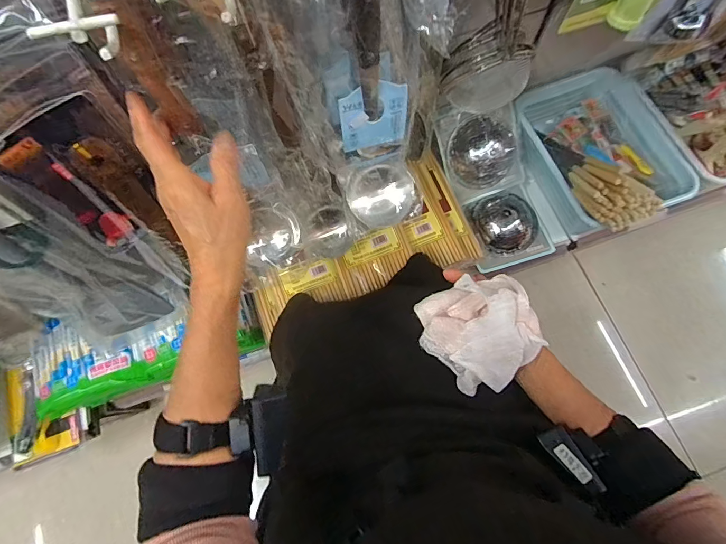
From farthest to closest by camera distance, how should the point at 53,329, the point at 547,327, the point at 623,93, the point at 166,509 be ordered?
the point at 547,327 > the point at 623,93 > the point at 53,329 > the point at 166,509

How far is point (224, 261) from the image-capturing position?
0.992ft

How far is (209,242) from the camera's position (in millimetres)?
296

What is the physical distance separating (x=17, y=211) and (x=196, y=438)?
0.802 feet

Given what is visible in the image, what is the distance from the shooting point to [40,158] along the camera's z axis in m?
0.28

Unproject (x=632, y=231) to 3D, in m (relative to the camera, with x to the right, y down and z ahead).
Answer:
(0.614, -0.093, 0.887)

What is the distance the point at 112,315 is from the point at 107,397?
37.1 cm

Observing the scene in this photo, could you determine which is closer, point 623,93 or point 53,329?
point 53,329

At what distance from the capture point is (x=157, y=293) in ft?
1.66

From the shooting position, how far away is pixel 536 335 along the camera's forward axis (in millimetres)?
387

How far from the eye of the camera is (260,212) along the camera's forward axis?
497mm

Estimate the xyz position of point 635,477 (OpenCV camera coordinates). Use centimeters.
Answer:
(26.4, 19.9, 37.7)

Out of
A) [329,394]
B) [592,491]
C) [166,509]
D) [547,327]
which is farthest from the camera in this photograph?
[547,327]

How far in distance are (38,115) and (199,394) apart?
0.23 metres

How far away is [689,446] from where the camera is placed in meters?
0.87

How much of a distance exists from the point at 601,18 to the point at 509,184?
432 millimetres

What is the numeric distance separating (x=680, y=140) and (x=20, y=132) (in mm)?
1018

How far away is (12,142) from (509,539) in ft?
1.75

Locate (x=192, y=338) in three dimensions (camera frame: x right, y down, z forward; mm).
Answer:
(-134, 52, 305)

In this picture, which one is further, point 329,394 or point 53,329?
point 53,329

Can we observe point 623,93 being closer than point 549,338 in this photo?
Yes

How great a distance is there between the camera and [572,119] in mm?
893

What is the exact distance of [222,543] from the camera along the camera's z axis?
27.6 centimetres
